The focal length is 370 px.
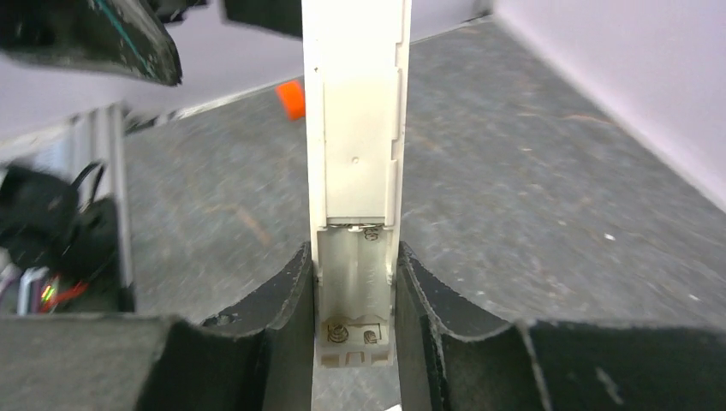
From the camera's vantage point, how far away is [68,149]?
578 mm

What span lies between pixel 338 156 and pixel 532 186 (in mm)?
448

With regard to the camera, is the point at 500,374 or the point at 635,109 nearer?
the point at 500,374

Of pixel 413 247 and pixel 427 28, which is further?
pixel 427 28

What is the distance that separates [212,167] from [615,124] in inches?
23.65

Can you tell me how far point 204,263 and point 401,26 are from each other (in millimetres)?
427

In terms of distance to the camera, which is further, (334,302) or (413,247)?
(413,247)

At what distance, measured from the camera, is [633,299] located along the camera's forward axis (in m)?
0.401

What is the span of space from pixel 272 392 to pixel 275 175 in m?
0.484

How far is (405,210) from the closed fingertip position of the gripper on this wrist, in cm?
33.9

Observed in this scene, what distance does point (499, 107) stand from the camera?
1.899 ft

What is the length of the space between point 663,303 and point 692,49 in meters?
0.315

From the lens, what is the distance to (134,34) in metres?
0.101

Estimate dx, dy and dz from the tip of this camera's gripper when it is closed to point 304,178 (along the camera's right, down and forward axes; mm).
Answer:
(-78, -56, 372)

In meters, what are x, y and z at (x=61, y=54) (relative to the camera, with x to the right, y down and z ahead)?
(-0.102, -0.052, 0.125)

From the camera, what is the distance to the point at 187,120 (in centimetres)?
60.5

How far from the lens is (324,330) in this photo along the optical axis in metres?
0.129

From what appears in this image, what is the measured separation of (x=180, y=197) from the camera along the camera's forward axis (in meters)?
0.516

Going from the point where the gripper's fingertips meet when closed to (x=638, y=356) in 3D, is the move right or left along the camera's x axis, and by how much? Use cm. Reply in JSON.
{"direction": "right", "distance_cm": 2.6}

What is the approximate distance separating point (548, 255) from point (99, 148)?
0.663 m

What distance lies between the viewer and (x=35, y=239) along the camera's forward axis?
35.2 centimetres

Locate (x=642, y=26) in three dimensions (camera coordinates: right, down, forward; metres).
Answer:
(0.381, -0.245, 0.497)

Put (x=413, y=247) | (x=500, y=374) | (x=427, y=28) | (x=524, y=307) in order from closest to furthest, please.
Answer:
(x=500, y=374) < (x=524, y=307) < (x=413, y=247) < (x=427, y=28)

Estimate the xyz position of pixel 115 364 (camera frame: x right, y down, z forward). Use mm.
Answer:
(-21, 14, 32)

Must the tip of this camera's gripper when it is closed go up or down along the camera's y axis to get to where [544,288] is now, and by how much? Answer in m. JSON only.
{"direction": "down", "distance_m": 0.075}

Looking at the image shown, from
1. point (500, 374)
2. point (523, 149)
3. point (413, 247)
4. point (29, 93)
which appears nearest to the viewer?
point (500, 374)

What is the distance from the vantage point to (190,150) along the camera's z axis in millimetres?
565
